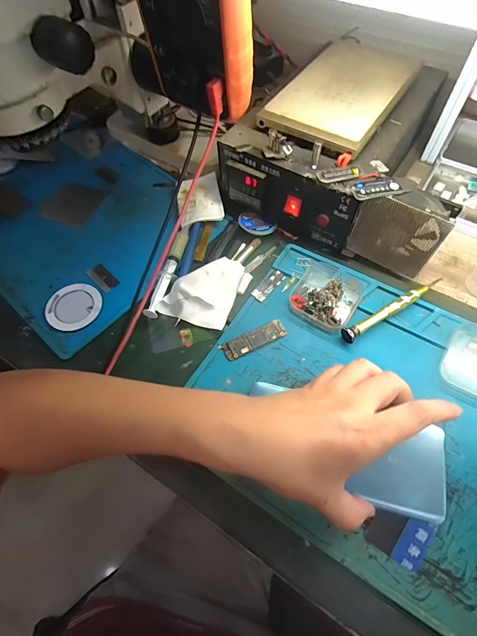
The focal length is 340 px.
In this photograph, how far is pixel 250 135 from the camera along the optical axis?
36.0cm

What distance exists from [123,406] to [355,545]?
0.656 ft

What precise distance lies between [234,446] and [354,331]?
6.74 inches

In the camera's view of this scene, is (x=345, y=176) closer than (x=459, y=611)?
No

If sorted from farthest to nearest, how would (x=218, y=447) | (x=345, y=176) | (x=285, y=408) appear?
(x=345, y=176) → (x=285, y=408) → (x=218, y=447)

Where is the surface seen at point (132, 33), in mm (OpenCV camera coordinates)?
(-101, -271, 325)

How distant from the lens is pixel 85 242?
16.62 inches

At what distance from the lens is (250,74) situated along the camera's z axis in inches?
10.77

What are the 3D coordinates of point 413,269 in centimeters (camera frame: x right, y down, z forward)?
(18.4, -5.1, 36.0)

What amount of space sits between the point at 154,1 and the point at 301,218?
0.216 metres

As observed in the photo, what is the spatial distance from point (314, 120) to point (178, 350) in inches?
10.52

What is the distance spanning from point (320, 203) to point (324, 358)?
155mm

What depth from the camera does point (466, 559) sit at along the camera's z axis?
0.809ft

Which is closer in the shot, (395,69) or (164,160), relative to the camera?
(395,69)

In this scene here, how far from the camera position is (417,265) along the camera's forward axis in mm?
357

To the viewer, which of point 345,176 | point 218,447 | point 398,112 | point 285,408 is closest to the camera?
point 218,447

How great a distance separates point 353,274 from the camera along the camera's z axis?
1.206ft

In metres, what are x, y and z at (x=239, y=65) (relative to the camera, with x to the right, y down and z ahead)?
(0.000, -0.189, 0.256)

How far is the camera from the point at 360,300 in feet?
1.154

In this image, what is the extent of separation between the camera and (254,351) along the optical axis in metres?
0.331

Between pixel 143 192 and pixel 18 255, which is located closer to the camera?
pixel 18 255

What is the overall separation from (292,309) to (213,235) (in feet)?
0.447

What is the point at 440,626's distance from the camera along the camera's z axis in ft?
0.748
